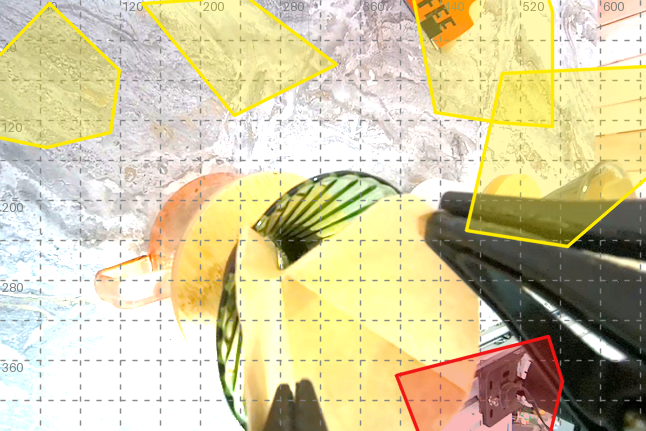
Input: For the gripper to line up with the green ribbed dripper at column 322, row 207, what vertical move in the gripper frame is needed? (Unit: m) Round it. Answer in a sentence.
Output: In the eye-in-hand camera, the up/down gap between the gripper's aim and the green ribbed dripper at column 322, row 207 is 0.03 meters up.
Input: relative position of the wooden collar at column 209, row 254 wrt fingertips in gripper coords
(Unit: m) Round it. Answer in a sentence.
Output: Seen from the gripper's frame, the fingertips reach the wooden collar at column 209, row 254 by moving 0.04 meters to the left, 0.01 meters up and 0.06 meters forward.
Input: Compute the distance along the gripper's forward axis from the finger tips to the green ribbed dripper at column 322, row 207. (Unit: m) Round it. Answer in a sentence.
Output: Ignoring sideways offset, the green ribbed dripper at column 322, row 207 is ahead of the fingertips along the gripper's pointing direction by 0.05 meters.
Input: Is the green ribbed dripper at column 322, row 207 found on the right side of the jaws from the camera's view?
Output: Yes.
